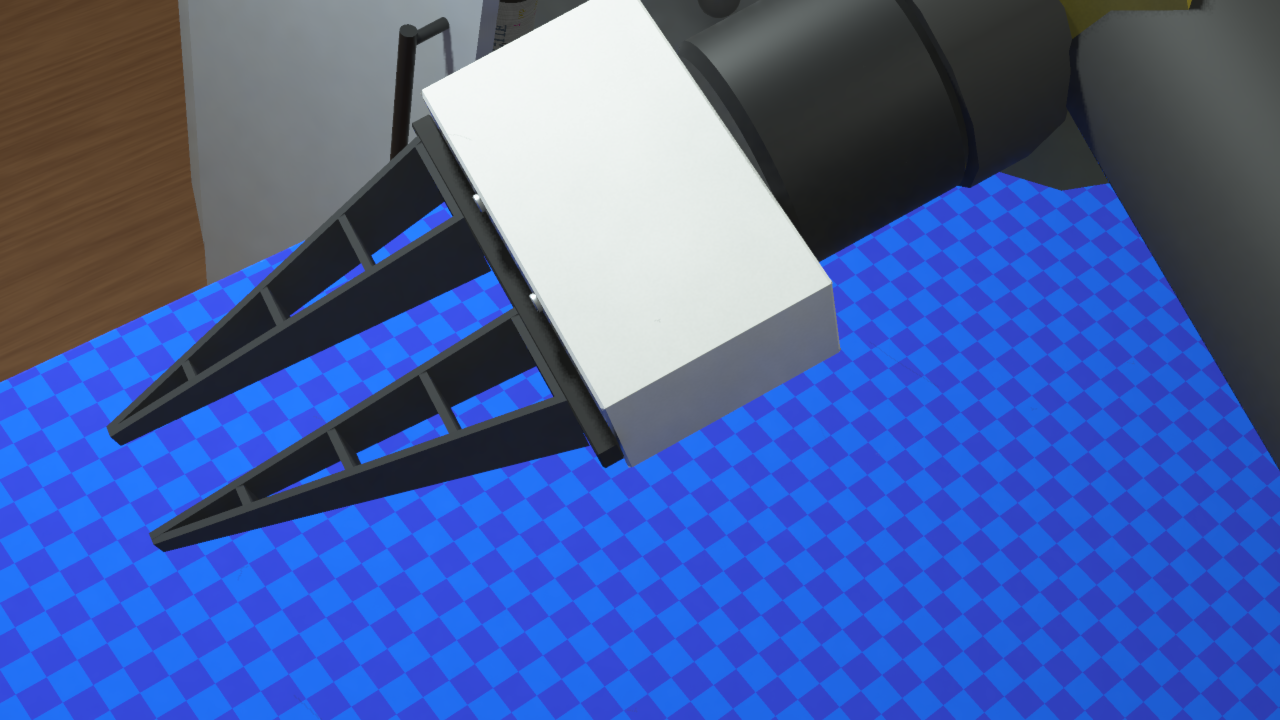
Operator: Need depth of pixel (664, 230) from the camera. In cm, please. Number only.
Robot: 41
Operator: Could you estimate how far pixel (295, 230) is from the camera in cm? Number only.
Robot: 134
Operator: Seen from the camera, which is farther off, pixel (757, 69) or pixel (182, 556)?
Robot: pixel (182, 556)
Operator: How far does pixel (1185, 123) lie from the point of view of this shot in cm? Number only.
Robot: 37
